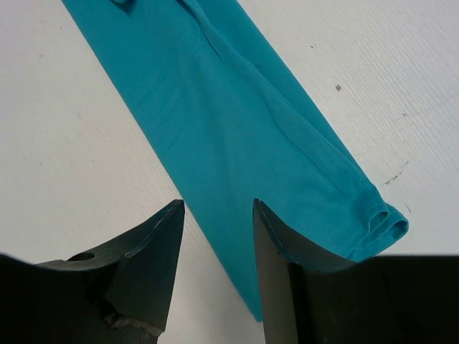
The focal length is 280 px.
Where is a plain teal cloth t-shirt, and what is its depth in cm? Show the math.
Position in the image: (237, 132)
Endpoints: (161, 162), (296, 81)
Apparent span = √((296 - 161)² + (162 - 81)²) = 157 px
Real span ≈ 17.6 cm
Depth = focal length · real span / apparent span = 280 · 17.6 / 157 = 31.4 cm
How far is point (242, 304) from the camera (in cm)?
29.7
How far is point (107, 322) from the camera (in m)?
0.062
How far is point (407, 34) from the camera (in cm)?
29.9
